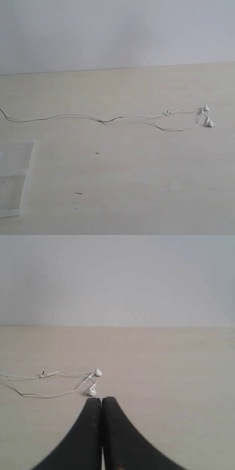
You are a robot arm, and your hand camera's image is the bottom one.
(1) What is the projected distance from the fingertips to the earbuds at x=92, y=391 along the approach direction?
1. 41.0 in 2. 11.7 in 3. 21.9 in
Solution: 2.
